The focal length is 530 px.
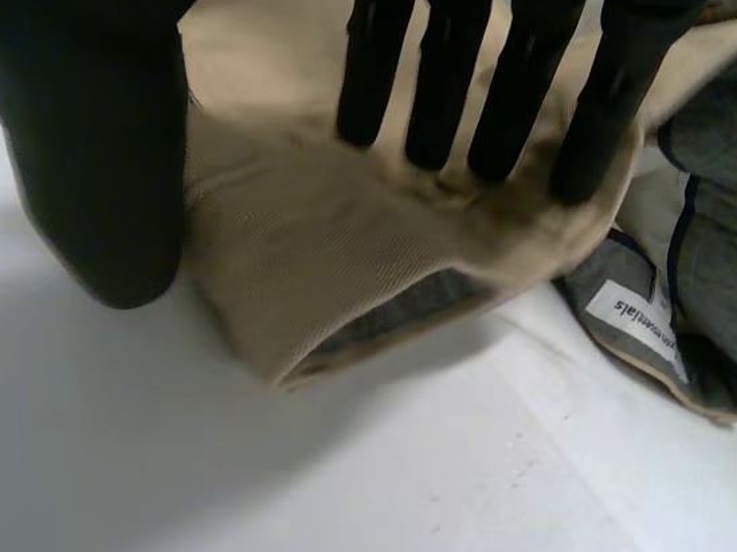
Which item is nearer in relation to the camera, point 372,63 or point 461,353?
point 372,63

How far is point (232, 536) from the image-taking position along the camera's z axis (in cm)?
9.2

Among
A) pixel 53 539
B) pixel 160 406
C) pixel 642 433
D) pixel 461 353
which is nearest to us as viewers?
pixel 53 539

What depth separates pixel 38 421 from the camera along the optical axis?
88 mm

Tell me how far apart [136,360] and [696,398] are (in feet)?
0.794

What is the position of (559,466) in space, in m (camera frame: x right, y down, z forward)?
(0.058, 0.058, 0.161)

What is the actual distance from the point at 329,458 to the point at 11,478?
0.188ft

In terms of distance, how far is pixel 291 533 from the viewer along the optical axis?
0.322 ft

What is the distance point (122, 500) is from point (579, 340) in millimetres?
192

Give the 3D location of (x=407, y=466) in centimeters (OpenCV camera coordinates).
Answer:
(0.9, 4.5, 12.5)

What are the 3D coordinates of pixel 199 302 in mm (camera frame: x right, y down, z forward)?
(-39, 6, 121)

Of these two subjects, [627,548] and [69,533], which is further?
[627,548]

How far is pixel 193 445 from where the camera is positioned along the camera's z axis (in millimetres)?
100

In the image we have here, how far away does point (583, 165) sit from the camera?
0.127 metres

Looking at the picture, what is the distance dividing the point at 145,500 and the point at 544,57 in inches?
5.08

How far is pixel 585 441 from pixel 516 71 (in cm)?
12.3

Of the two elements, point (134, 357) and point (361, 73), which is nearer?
point (134, 357)

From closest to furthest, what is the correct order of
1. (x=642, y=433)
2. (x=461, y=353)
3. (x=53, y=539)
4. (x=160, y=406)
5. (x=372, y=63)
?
1. (x=53, y=539)
2. (x=160, y=406)
3. (x=372, y=63)
4. (x=461, y=353)
5. (x=642, y=433)

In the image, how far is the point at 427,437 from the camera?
135mm

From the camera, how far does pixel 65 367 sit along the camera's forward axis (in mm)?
96

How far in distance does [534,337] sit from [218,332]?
131 mm

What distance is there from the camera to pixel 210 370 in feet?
0.367

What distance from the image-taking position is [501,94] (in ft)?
0.445
